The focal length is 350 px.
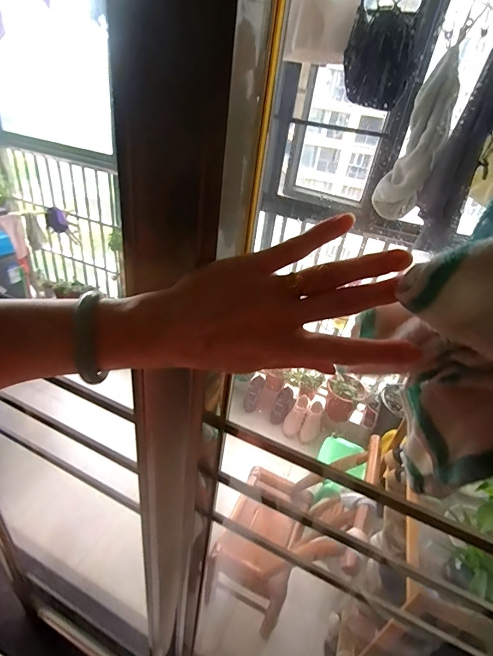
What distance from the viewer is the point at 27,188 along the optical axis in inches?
94.58

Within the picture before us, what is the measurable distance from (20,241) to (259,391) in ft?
5.680

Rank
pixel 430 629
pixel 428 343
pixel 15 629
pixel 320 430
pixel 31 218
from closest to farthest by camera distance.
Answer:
pixel 428 343, pixel 430 629, pixel 15 629, pixel 320 430, pixel 31 218

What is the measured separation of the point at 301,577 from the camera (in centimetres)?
131.2

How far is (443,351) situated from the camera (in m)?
0.217

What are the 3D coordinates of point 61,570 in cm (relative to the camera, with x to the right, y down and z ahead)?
(-68.6, 90.2, 129.1)

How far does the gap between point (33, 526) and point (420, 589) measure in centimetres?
137.3

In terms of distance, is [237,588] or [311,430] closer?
[237,588]

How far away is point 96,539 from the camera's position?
1.383 metres

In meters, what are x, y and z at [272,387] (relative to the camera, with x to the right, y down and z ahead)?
(0.151, 0.352, 2.051)

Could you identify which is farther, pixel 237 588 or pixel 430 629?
pixel 237 588

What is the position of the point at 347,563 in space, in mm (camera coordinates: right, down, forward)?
(233, 543, 799)

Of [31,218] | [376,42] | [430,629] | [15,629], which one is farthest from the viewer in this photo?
[31,218]

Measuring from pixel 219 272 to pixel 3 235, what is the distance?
6.491 feet

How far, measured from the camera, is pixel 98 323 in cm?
23.3

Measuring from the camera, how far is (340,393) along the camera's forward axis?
1.930 metres

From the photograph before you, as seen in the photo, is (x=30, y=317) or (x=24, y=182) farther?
(x=24, y=182)

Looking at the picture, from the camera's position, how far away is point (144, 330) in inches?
9.19

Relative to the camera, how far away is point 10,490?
1437 mm

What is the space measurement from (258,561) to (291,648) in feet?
1.427

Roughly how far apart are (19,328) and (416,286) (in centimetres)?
25.9

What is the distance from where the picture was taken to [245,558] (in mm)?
1114

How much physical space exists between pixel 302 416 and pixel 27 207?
88.55 inches
